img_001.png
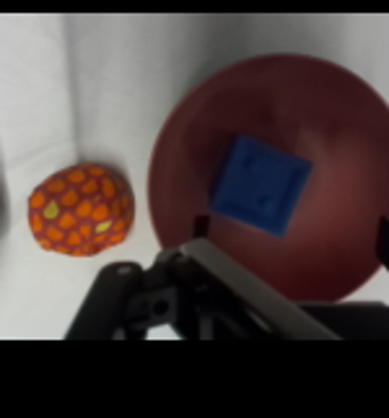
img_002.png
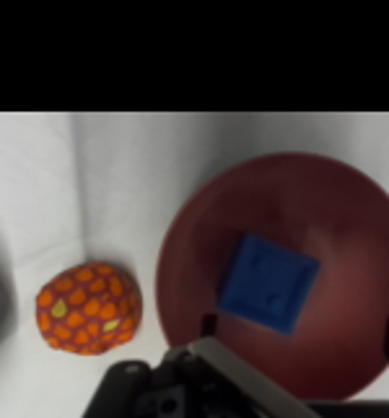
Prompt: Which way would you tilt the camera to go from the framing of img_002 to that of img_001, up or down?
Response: down

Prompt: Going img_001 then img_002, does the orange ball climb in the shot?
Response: no

